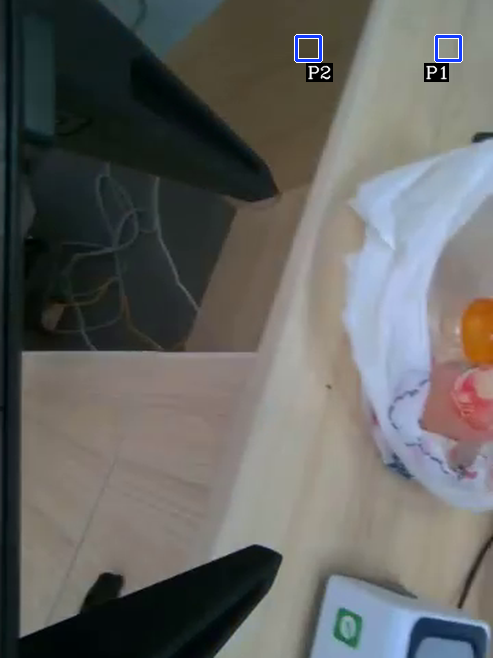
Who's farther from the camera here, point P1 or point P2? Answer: Point P2.
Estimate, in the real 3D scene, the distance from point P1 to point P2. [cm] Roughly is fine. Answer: Approximately 54cm.
